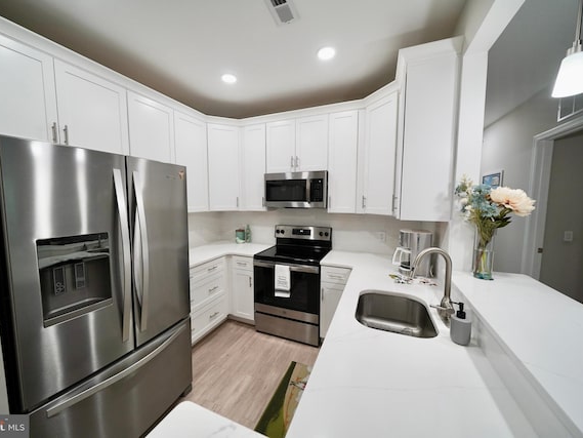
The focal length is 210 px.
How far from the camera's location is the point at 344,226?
264 centimetres

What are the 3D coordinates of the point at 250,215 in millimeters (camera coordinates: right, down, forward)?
(-600, -43, 3067)

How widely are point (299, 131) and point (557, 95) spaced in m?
1.84

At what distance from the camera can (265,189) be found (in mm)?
2560

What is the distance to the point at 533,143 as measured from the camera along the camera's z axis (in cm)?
259

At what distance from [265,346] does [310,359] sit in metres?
0.49

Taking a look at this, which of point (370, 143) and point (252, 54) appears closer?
point (252, 54)

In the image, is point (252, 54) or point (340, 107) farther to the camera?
point (340, 107)

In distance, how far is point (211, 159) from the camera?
2.58 meters

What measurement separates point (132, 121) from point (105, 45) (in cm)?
55

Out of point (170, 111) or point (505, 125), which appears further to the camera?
point (505, 125)

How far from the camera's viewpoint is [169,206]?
4.79 feet

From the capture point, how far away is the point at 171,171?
1.47 meters

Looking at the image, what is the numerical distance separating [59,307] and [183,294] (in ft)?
2.31

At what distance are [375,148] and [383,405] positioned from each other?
1.93 metres

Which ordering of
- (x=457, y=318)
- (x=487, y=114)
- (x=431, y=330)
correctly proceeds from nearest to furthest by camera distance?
1. (x=457, y=318)
2. (x=431, y=330)
3. (x=487, y=114)

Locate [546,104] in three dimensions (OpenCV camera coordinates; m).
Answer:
(2.75, -1.24, 2.41)

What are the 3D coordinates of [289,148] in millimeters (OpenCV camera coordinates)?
(-33, -814, 2477)

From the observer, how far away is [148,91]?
186 centimetres

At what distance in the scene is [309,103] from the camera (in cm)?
265

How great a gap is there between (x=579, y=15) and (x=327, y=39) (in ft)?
4.08

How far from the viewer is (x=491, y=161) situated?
138 inches

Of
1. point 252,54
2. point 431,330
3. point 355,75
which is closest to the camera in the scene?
point 431,330
